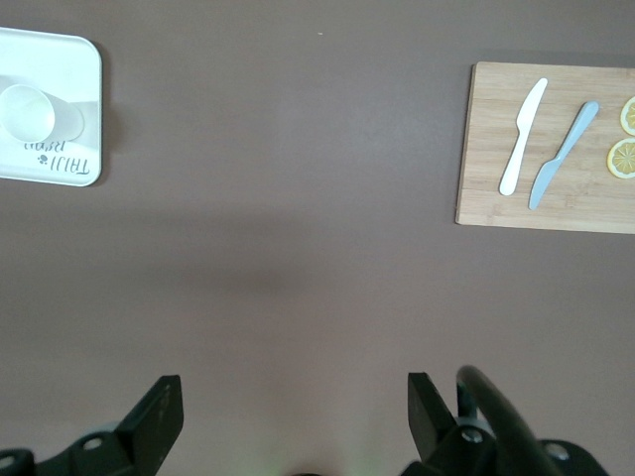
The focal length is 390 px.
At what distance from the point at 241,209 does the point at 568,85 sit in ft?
1.71

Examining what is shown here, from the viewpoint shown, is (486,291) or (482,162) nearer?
(482,162)

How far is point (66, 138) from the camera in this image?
57.0 cm

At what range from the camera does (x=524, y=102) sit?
1.835ft

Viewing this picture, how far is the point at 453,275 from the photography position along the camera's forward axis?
2.042 ft

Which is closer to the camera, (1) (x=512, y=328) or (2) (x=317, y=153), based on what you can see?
(2) (x=317, y=153)

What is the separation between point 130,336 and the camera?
65.3 centimetres

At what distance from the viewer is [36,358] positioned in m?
0.67

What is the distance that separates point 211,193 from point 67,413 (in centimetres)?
48.2

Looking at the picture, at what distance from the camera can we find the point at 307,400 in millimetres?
667

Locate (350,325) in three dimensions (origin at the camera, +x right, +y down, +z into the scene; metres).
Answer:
(0.052, 0.144, 0.641)

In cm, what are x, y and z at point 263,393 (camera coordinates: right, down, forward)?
(-9.8, 26.8, 66.7)

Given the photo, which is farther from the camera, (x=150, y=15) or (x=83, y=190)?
(x=83, y=190)

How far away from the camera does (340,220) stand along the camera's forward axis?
2.002 ft

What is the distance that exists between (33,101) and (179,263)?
310 millimetres

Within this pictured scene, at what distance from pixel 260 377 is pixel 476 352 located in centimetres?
37.1

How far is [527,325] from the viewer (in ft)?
2.08
